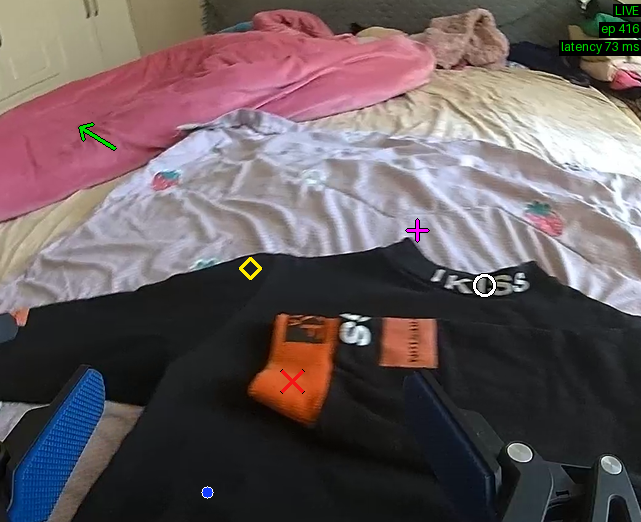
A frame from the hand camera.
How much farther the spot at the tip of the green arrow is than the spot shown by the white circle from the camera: 44.5 centimetres.
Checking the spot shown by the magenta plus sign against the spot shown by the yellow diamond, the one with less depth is the spot shown by the yellow diamond.
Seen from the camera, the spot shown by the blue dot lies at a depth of 18.9 centimetres.
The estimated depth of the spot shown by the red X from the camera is 24.5 centimetres.
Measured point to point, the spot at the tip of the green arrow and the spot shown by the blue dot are 91.0 centimetres apart.
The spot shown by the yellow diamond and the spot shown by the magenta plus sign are 18.5 centimetres apart.
